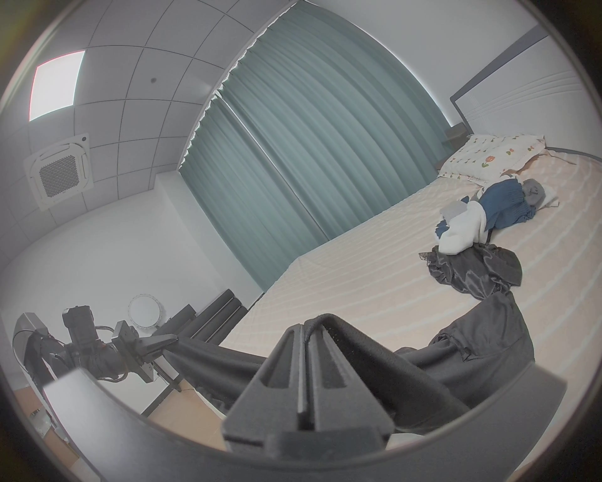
farther item, the spot at <362, 277> vs the spot at <374, 109>: The spot at <374, 109>
true distance the spot at <374, 109> to the spot at <362, 277>: 1.49 m
farther object (the spot at <308, 199> | the spot at <355, 260>): The spot at <308, 199>
camera range to the spot at <372, 172>: 1.40 m
proximity winner the spot at <231, 102> vs the spot at <234, 229>: The spot at <231, 102>
